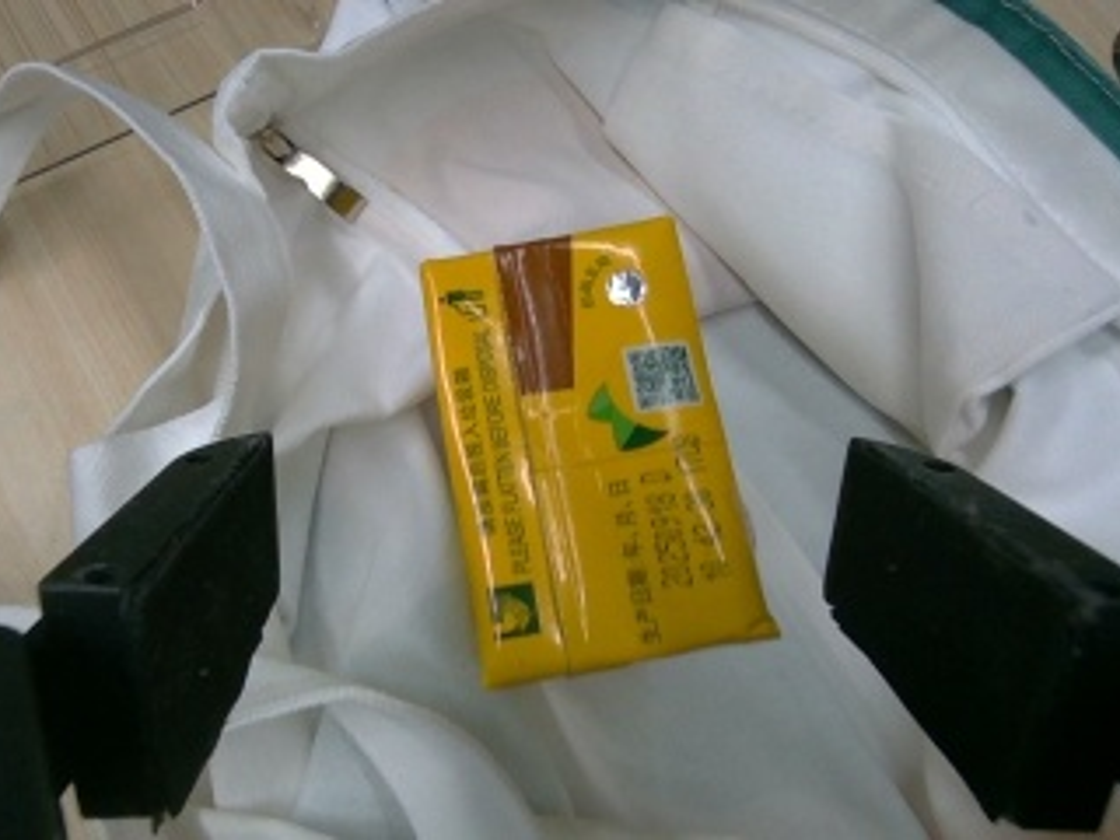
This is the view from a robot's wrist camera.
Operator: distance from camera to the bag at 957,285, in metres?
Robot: around 0.179 m
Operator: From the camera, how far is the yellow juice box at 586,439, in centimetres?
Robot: around 10.7 cm
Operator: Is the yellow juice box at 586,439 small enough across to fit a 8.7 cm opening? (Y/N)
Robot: Y
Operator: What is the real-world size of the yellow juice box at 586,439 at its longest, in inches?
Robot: around 2.4 in
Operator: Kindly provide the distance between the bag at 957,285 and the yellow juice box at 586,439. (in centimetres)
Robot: around 12.6 cm
